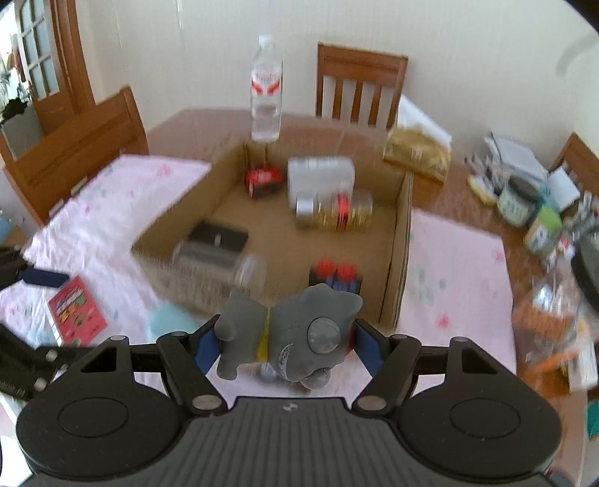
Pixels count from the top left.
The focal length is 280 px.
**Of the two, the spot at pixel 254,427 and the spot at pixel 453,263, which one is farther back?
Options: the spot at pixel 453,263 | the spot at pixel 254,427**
the spot at pixel 453,263

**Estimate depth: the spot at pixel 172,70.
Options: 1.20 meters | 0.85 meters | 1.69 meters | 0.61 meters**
1.20 meters

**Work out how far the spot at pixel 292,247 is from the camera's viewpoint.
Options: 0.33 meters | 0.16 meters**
0.33 meters

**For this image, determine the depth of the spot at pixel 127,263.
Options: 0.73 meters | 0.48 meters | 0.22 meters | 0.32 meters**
0.32 meters

